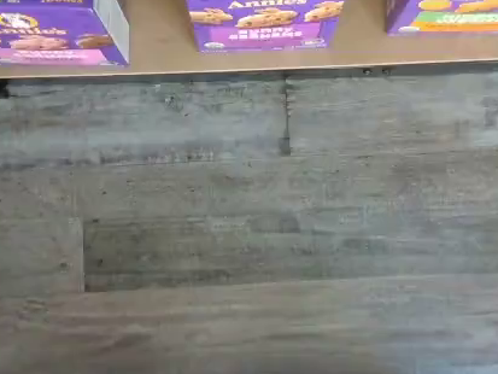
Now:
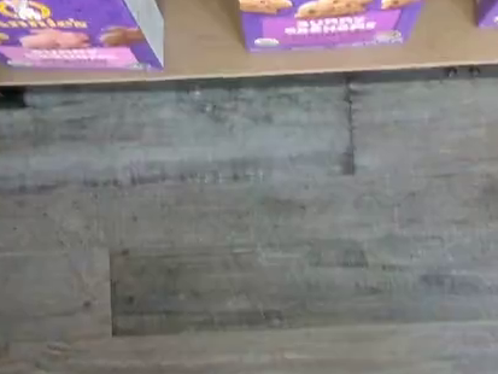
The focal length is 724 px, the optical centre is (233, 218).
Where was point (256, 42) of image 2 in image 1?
[205, 45]
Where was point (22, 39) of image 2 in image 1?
[12, 42]
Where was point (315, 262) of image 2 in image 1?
[256, 229]
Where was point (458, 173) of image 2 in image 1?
[375, 155]
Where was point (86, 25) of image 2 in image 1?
[65, 33]
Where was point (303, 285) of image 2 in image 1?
[246, 248]
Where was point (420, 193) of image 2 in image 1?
[343, 172]
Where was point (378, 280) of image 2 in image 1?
[308, 244]
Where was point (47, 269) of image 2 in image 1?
[28, 236]
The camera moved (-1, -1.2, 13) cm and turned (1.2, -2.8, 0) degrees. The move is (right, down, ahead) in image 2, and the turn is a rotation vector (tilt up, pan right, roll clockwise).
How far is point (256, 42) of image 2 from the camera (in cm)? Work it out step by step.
Same point in image 1: (205, 45)
Lens distortion: small
With the camera's turn undone = (205, 45) rotated by (-1.2, 2.8, 0) degrees = (240, 61)
Parallax in y = 61 − 42 = 19 px
Pixels from centre = 61 − 218 = -157 px
Depth = (focal length × move down − pixels from centre × move ahead) / parallax = (724 × (-1.2) − (-157) × 13) / 19 = (-868.8 − (-2041)) / 19 = 1172.2 / 19 = 61.7 cm
